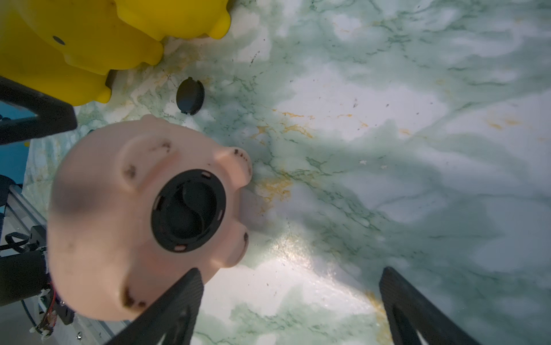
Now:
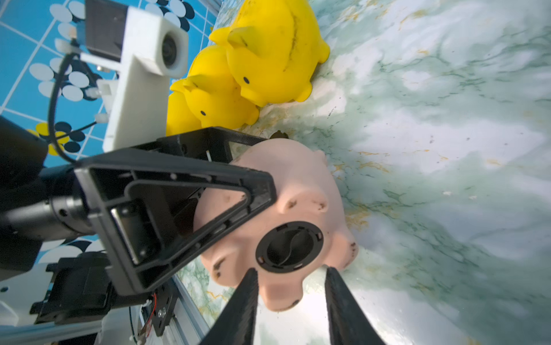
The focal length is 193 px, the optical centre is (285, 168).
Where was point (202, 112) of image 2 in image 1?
[57, 39]
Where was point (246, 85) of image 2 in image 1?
[123, 3]
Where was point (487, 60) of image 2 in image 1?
[415, 14]
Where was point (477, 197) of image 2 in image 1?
[387, 166]
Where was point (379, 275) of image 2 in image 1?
[298, 243]
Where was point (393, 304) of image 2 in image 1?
[309, 268]
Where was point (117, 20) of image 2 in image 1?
moved
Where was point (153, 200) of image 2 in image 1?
moved
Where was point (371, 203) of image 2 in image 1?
[294, 172]
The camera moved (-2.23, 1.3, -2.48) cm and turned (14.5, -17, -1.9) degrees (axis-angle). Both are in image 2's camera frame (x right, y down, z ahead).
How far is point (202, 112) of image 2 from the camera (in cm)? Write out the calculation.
Same point in image 1: (57, 39)
Lens distortion: small, but non-square pixels can throw off triangulation
Depth ≈ 26.5 cm
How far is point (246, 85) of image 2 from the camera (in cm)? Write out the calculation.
Same point in image 1: (123, 3)
Lens distortion: small, but non-square pixels can throw off triangulation
Depth ≈ 21.3 cm
